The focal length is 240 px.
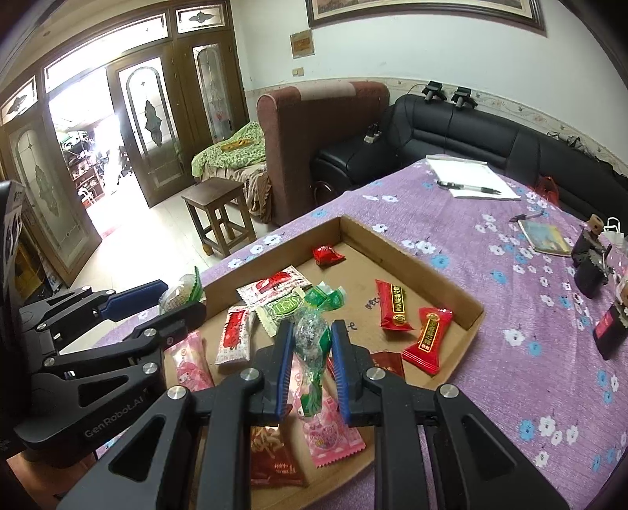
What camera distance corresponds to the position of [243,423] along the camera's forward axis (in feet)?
0.19

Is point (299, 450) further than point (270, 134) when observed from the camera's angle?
No

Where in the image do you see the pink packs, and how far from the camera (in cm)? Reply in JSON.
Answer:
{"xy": [188, 364], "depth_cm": 18.0}

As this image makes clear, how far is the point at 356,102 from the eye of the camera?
1.25 m

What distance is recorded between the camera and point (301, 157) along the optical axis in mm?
1248

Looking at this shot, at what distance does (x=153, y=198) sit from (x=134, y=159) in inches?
22.55

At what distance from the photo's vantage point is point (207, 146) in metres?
2.59

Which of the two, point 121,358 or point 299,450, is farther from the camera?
point 299,450

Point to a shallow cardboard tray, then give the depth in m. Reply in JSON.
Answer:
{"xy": [412, 259], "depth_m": 0.228}

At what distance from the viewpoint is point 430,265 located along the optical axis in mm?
267

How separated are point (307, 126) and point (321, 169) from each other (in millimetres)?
261

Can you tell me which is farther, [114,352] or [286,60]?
[286,60]

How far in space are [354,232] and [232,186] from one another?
3.637ft

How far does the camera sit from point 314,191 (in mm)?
1420

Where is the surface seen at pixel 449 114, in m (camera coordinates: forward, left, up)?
(1.021, -0.782, 0.853)

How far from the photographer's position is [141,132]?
75.01 inches

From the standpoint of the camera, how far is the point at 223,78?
2213 mm

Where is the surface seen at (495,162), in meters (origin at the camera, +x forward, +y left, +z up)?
(0.921, -0.974, 0.537)

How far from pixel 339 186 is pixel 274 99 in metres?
0.57
